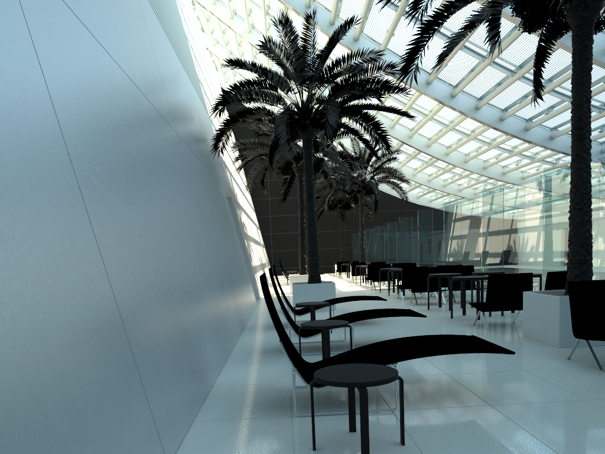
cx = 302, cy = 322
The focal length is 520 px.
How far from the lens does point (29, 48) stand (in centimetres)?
286

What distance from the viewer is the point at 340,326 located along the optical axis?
5758mm

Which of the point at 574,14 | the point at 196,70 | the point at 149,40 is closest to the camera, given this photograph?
the point at 574,14

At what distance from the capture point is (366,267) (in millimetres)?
20783

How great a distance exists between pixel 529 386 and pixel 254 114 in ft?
32.9

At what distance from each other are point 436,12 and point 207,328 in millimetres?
5512

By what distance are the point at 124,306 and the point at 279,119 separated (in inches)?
343

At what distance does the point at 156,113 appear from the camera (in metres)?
6.46

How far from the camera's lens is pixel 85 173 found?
3225 mm

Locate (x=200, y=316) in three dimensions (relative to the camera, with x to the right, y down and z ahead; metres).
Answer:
(-1.13, -0.07, 5.69)

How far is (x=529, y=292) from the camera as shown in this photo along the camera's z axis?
7.21 metres

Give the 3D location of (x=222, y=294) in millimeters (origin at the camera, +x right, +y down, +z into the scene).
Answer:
(-1232, -434, 7924)

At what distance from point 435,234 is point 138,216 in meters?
14.4

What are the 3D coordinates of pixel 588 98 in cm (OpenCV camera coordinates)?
(369, -289, 664)

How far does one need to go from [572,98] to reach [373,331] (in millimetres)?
4268

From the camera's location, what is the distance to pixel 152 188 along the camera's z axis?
16.4 ft

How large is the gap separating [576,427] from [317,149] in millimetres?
12109

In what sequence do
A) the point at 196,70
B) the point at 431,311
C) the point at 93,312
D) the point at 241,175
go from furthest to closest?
the point at 241,175 → the point at 196,70 → the point at 431,311 → the point at 93,312

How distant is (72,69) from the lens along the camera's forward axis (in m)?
3.52

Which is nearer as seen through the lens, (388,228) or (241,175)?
(388,228)

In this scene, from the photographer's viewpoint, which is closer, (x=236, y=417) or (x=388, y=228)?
(x=236, y=417)

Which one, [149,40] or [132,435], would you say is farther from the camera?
[149,40]

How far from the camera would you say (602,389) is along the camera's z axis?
4.56m
